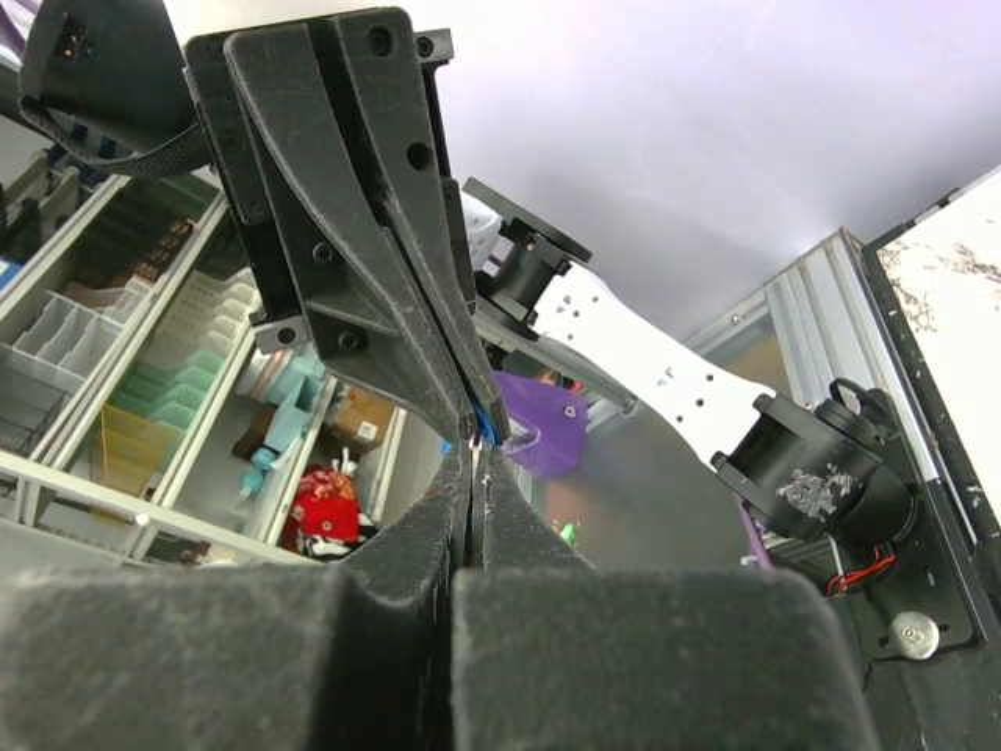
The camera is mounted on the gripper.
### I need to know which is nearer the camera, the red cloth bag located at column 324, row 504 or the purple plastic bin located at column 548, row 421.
the purple plastic bin

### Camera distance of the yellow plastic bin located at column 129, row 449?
around 1.814 meters

